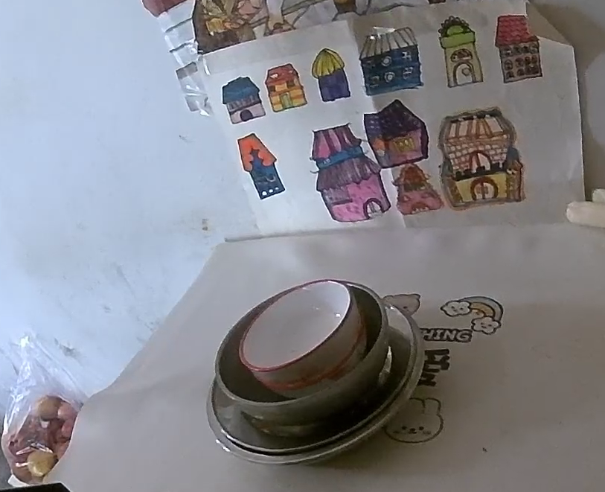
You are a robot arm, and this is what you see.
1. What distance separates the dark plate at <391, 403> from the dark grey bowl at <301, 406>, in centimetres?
around 5.9 centimetres
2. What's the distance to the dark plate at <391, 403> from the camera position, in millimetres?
around 344 millimetres
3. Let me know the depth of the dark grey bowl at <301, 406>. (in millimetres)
around 340 millimetres
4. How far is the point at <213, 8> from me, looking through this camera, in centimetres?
around 54.9 centimetres
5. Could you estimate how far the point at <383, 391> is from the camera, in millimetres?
around 355 millimetres
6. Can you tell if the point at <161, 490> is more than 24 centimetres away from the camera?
yes
